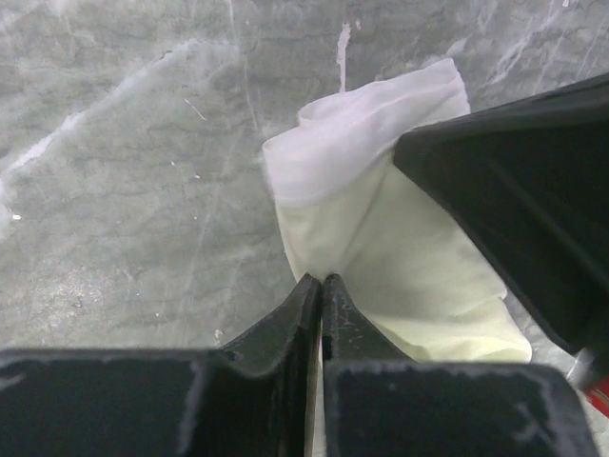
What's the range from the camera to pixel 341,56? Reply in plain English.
Pixel 341,56 has a depth from the camera of 13.6 cm.
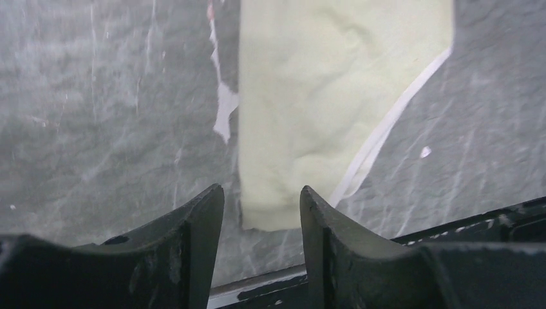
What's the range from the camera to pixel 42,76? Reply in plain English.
Pixel 42,76 has a depth from the camera of 15.1 cm.
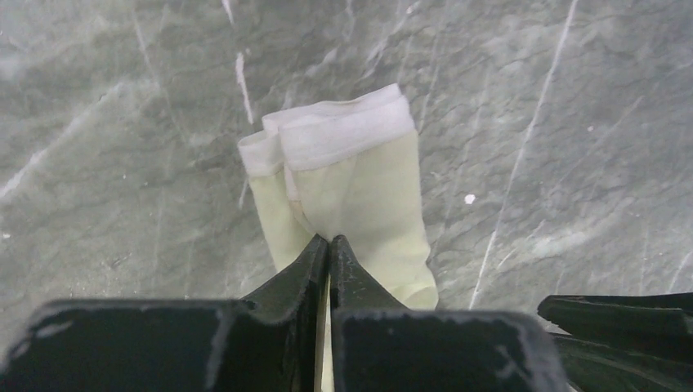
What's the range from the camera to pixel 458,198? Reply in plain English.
Pixel 458,198 has a depth from the camera of 21.0 cm.
